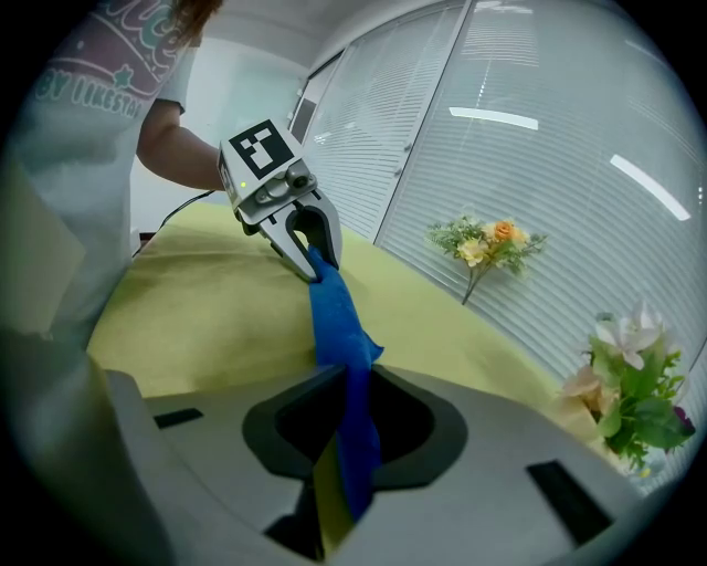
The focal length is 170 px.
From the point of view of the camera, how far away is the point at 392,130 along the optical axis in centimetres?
52.5

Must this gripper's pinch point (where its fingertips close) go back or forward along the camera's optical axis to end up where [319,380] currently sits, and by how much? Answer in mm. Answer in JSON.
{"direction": "back", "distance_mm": 30}

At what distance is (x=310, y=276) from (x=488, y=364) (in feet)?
0.964

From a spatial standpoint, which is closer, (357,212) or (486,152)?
(486,152)

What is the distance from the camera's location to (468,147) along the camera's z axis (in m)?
0.345

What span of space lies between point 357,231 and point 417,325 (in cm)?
54.5

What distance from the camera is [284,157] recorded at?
14.6 centimetres

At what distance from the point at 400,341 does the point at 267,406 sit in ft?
0.557

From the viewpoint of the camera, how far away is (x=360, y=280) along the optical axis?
0.302 meters

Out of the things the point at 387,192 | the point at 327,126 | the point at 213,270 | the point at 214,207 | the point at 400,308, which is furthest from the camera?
the point at 327,126

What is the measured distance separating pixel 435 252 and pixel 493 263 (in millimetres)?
176

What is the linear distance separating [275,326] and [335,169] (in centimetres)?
93.9

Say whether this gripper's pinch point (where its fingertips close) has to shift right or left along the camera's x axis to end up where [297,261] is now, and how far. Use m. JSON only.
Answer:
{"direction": "left", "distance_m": 0.065}

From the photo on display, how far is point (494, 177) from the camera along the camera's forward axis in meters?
0.314

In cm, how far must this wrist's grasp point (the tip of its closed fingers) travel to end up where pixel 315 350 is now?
4.5

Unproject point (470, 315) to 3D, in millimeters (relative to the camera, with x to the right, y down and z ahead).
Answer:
(270, 83, 347)

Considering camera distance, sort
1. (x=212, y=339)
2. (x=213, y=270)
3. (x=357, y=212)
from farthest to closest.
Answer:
1. (x=357, y=212)
2. (x=213, y=270)
3. (x=212, y=339)

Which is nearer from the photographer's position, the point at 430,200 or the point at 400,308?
the point at 400,308

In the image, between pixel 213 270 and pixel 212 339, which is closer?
pixel 212 339

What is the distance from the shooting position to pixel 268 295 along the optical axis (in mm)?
178

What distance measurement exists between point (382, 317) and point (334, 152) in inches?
40.05

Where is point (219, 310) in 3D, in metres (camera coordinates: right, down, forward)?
(-0.130, 0.028, 0.131)

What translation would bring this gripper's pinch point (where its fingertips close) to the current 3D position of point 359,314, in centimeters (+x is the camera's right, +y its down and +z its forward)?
(1.1, -0.9, 10.5)

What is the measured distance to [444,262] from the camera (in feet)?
1.438

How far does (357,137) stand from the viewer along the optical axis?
0.678m

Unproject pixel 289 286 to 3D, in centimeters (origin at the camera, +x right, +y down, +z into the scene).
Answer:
(-8.6, 0.8, 20.7)

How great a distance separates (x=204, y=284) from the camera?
14.7 cm
